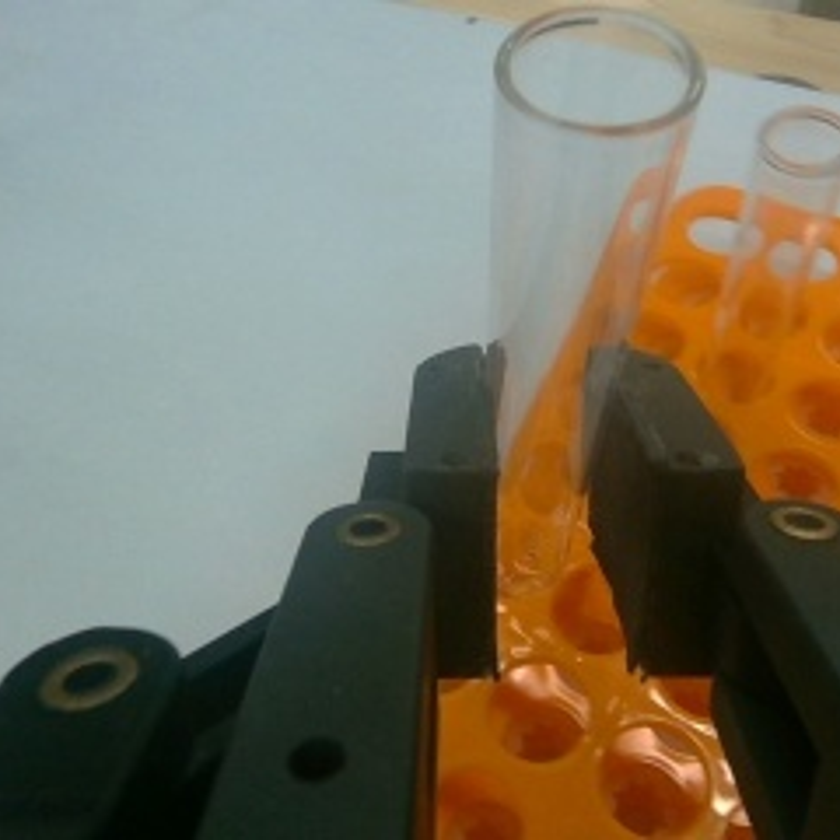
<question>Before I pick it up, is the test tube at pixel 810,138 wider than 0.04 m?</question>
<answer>No</answer>
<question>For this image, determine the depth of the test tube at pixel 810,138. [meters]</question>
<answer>0.12</answer>
